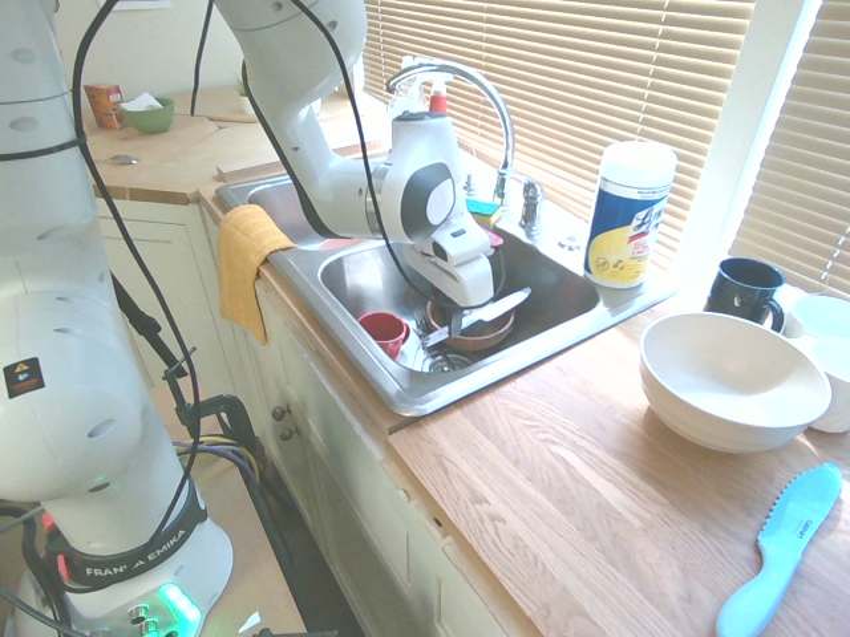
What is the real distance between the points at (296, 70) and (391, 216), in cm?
19.1
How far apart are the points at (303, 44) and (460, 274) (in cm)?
34.2
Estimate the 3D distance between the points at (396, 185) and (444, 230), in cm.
12.9
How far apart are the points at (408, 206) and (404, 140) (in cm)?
9.0
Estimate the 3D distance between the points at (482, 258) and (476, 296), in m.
0.051
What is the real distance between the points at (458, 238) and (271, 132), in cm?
26.0
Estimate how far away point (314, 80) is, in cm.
43.5
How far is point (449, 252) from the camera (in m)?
0.669
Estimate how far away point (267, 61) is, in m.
0.423
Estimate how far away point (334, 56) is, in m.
0.422
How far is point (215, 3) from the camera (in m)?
0.398
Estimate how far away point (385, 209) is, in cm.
58.1
